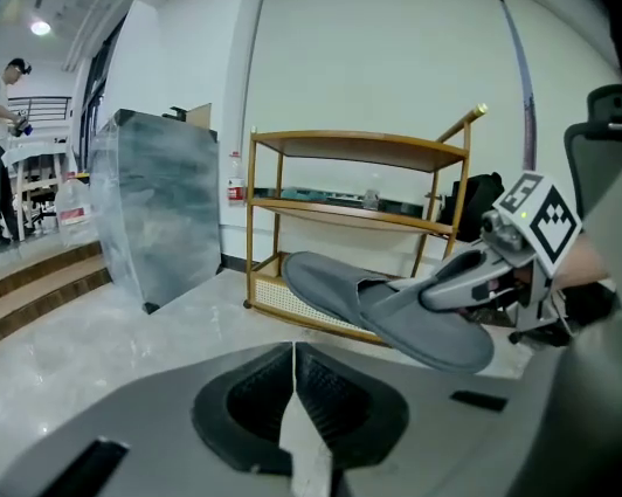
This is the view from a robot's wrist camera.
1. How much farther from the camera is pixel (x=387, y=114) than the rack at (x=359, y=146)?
23.0 centimeters
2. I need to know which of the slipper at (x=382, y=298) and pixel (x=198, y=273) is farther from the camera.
pixel (x=198, y=273)
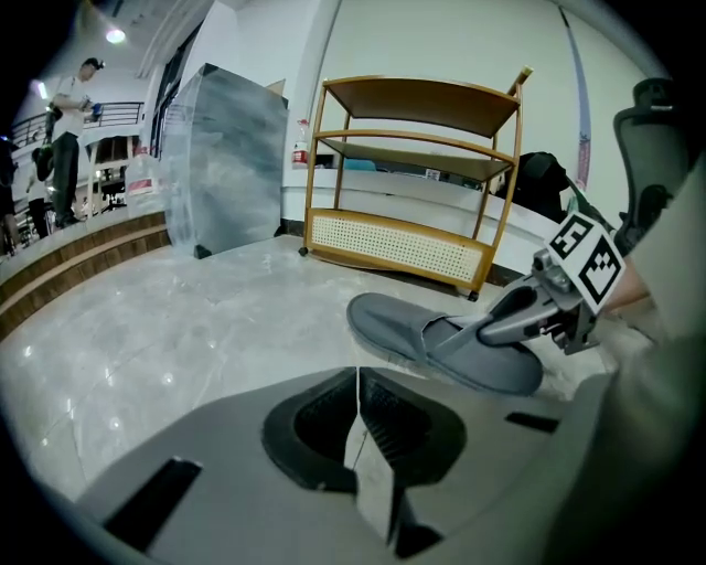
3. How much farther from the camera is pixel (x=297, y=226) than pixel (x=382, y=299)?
67.0 centimeters
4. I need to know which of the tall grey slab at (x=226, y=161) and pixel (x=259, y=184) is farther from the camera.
pixel (x=259, y=184)
